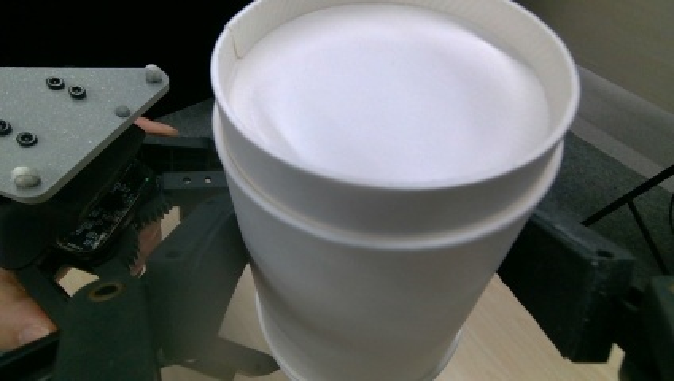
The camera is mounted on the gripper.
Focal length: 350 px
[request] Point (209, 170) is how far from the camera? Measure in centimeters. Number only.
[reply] 18.5
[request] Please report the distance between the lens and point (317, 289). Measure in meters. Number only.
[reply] 0.066
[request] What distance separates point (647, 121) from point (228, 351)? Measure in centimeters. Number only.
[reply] 191.5
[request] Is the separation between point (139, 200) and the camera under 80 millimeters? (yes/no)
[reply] no
